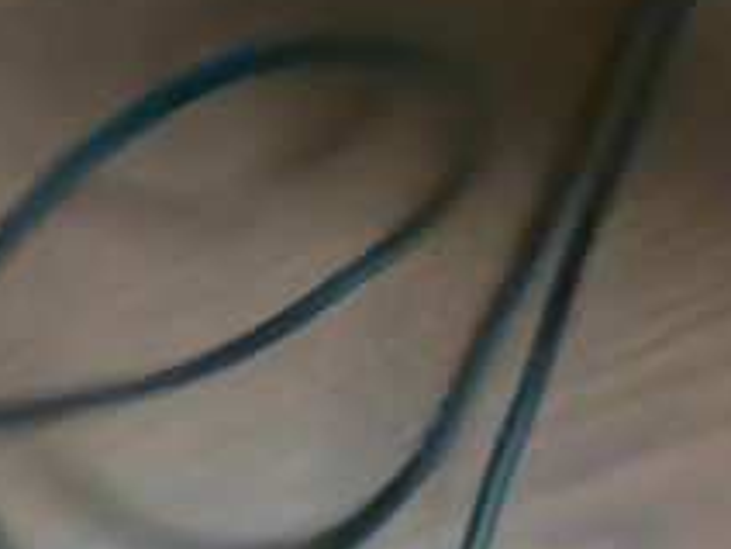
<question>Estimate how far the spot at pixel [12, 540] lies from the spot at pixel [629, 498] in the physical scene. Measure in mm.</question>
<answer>147 mm</answer>
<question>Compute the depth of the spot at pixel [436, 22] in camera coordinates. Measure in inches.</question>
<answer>11 in</answer>
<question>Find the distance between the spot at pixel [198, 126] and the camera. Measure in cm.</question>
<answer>28 cm</answer>
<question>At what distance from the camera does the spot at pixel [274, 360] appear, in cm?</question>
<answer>27 cm</answer>
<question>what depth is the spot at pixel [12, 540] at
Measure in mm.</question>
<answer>264 mm</answer>
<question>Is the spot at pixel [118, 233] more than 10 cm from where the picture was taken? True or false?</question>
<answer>true</answer>
